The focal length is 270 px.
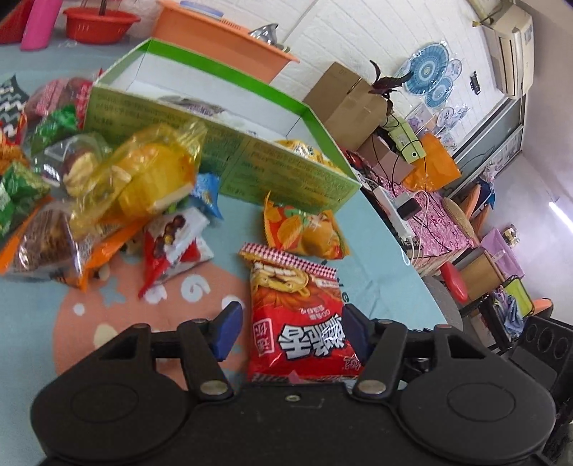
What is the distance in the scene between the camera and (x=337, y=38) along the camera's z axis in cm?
68.8

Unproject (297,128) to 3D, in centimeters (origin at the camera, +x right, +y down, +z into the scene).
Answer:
(1.7, -17.0, 41.1)

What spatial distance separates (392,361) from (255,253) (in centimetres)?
13.6

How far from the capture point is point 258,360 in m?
0.137

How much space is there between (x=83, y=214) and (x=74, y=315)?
59mm

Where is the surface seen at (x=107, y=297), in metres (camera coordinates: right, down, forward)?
(-0.103, 0.036, 0.125)

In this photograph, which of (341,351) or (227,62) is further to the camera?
(227,62)

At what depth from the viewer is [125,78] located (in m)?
0.230

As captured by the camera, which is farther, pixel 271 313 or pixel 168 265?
pixel 271 313

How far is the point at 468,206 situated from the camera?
2.188 m

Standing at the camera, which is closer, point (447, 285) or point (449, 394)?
point (449, 394)

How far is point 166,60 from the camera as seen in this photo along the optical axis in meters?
0.283

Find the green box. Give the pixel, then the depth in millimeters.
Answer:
(286, 169), 237 millimeters

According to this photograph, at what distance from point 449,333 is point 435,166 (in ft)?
4.300

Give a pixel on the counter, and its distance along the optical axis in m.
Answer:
(387, 266), 0.347 m

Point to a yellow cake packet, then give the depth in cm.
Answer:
(153, 179), 10.5 cm

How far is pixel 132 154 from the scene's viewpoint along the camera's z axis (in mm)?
97

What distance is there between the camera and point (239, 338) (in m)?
0.160

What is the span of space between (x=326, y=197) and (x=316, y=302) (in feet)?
0.438

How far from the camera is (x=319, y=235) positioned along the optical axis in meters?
0.237
